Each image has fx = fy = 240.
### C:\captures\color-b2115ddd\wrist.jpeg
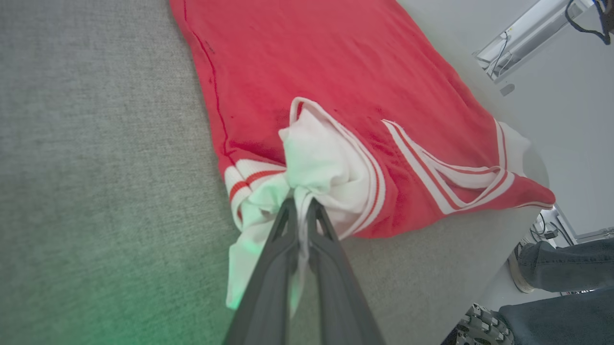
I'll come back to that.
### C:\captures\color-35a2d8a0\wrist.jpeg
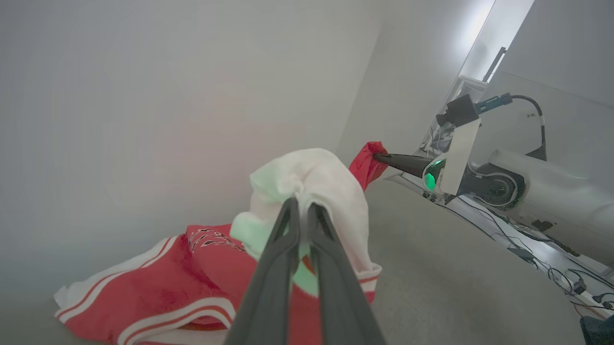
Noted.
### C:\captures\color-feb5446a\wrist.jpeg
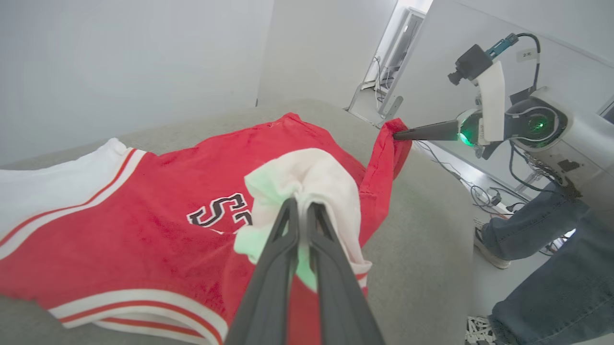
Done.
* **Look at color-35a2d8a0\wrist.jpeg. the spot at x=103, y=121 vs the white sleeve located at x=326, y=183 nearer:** The white sleeve located at x=326, y=183
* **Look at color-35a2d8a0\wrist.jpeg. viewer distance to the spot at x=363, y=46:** 56 cm
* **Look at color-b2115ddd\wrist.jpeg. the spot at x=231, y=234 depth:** 11 cm
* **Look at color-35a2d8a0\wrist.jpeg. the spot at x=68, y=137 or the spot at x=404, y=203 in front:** The spot at x=68, y=137
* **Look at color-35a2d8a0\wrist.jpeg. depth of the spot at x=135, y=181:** 35 cm
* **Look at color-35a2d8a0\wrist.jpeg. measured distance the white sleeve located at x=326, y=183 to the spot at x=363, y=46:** 57 cm
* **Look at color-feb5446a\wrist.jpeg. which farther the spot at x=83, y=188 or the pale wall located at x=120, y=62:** The pale wall located at x=120, y=62
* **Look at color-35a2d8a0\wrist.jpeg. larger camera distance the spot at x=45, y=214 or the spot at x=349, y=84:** The spot at x=349, y=84
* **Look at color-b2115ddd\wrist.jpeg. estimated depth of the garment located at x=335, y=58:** 20 cm
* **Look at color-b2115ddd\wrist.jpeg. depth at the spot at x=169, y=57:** 13 cm
